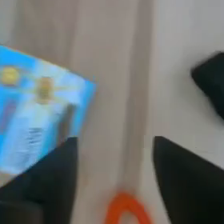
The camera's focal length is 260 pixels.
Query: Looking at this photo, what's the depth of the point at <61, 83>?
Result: Maybe 15.8 cm.
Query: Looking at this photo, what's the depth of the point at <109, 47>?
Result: Maybe 19.2 cm.
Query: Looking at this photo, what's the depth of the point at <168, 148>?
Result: Maybe 9.4 cm.
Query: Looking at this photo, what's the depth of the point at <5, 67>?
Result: Maybe 15.1 cm.
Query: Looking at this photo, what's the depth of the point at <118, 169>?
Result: Maybe 19.3 cm.
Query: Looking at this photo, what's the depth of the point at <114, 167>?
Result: Maybe 19.3 cm.
